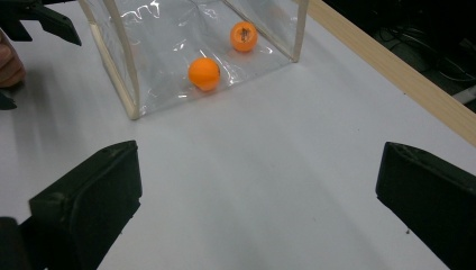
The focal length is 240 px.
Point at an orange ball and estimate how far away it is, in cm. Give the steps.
Location: (203, 70)
Endpoints: (204, 57), (204, 90)
Size in the image = 90 − 57 = 33 px
Physical size ≈ 3.9 cm
Depth = focal length × physical size / size in the image = 240 × 3.9 / 33 = 28.4 cm
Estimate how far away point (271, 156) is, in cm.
26.8
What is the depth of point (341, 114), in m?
0.311
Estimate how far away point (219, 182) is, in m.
0.247
